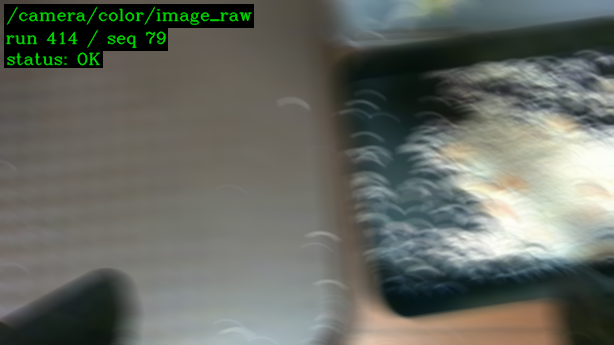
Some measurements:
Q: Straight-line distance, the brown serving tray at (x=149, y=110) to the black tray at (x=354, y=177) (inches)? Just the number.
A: 6.8
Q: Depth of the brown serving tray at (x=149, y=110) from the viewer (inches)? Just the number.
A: 14.0
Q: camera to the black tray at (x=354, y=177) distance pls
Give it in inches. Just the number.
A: 12.9
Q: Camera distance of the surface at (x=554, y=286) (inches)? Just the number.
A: 12.0
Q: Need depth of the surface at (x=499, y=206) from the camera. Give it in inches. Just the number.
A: 12.7
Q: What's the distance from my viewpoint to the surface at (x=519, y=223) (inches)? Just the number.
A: 12.6
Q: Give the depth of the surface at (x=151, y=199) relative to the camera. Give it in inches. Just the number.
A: 13.6
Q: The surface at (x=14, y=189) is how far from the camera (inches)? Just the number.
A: 13.9
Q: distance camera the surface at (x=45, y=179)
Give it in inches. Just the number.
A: 13.9
